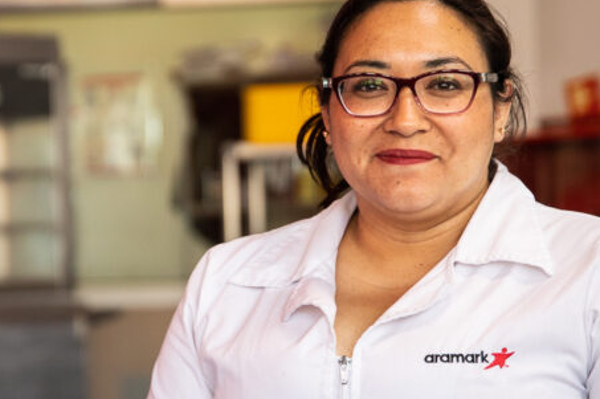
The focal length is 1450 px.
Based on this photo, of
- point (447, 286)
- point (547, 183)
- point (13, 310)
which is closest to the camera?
point (447, 286)

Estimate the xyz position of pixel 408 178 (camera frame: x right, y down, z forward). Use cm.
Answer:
(13, -3, 181)

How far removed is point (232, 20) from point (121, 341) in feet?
9.87

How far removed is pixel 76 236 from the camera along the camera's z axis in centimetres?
972

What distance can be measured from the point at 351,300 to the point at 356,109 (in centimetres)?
24

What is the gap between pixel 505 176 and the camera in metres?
1.91

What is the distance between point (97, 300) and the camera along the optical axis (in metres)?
7.25

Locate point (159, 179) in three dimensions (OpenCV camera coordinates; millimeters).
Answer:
(-947, -135, 9800)

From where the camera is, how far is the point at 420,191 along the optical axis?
71.3 inches

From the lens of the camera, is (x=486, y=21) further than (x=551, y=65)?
No

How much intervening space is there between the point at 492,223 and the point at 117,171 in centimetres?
803

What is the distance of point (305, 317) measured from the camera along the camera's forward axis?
5.96 feet

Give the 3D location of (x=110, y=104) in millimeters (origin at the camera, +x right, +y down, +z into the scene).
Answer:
(-1270, -642, 9733)

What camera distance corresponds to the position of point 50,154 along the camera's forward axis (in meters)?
7.42

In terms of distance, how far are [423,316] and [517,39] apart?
7.34 meters

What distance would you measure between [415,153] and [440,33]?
15cm

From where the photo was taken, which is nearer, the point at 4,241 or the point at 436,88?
the point at 436,88

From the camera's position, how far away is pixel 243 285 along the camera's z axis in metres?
1.92

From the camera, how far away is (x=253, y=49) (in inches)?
361

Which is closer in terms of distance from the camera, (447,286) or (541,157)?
(447,286)

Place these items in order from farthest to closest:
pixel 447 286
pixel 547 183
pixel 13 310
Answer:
pixel 547 183 → pixel 13 310 → pixel 447 286

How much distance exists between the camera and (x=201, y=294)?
1.93m

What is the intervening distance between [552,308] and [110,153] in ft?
26.8
